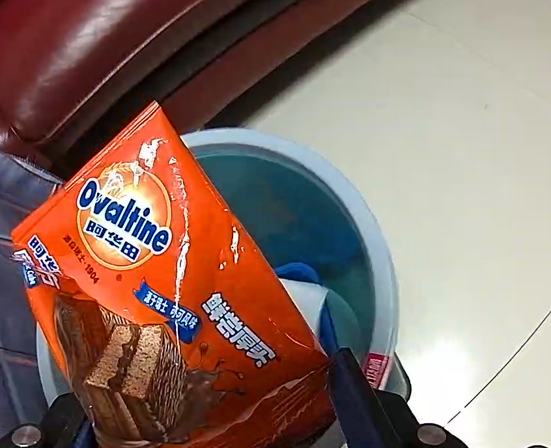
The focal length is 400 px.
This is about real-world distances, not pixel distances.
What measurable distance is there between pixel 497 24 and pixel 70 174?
38.00 inches

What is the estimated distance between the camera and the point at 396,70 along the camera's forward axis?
30.58 inches

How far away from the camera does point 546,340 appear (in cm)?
50.1

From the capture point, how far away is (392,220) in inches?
25.65

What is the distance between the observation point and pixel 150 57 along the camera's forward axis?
1.661ft

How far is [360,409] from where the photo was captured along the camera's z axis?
0.286ft

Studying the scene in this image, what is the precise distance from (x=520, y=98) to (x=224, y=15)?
588mm

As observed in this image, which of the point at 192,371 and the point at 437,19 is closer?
the point at 192,371

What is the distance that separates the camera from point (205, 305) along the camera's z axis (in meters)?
0.103

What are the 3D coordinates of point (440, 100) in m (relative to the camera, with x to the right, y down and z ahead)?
(0.330, -0.247, 0.722)

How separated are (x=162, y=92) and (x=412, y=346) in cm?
54.1

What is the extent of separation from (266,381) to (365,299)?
0.364 feet

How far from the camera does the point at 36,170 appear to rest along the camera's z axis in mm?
469

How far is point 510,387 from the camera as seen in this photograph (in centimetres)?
49.0

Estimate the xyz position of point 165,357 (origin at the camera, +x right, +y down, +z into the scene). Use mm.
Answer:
(-27, 33, 93)

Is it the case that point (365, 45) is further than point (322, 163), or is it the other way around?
point (365, 45)

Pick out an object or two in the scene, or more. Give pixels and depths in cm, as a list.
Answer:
- glossy pale tile floor (529, 151): 63.0 cm
- Ovaltine wrapper (165, 294): 10.1 cm

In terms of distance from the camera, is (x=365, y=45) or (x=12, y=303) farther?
(x=365, y=45)
